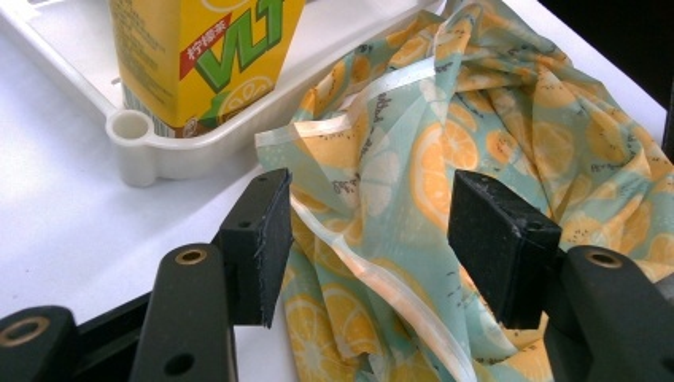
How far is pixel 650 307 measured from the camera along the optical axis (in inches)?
2.12

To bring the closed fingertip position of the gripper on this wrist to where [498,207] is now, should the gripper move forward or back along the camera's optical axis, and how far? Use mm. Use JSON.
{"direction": "back", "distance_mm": 35}

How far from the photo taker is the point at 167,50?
11.8 cm

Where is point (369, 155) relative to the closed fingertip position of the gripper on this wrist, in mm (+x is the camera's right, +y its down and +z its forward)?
(3, -16, 21)

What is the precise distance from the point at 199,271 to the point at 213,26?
0.314 ft

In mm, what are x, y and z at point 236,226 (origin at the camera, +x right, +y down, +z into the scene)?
(-21, 7, 73)

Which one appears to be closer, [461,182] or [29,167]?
[461,182]

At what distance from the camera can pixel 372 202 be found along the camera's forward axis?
0.125 m

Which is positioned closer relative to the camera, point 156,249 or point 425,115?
point 425,115

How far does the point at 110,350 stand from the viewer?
60 millimetres

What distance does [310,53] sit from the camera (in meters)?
0.247

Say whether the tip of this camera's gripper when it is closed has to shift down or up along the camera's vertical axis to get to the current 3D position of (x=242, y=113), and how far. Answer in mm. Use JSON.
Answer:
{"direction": "up", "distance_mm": 37}

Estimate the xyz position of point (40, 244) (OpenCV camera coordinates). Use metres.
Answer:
(-0.121, 0.022, 0.139)

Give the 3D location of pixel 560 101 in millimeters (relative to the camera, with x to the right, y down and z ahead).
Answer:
(166, -67, 255)

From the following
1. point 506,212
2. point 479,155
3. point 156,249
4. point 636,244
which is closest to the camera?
point 506,212

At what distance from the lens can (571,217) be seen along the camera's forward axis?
0.689ft

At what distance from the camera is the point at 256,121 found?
166 mm

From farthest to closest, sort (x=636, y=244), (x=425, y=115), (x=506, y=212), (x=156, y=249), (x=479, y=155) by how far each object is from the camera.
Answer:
(x=479, y=155), (x=636, y=244), (x=156, y=249), (x=425, y=115), (x=506, y=212)

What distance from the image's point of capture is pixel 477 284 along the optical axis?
0.085m

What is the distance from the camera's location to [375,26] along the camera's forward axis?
0.959ft

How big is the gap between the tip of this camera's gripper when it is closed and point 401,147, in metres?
0.027

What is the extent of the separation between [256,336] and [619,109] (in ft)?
0.914

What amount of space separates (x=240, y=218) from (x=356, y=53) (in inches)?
6.59

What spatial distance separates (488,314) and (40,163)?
0.194 m

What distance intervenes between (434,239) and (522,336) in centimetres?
5.3
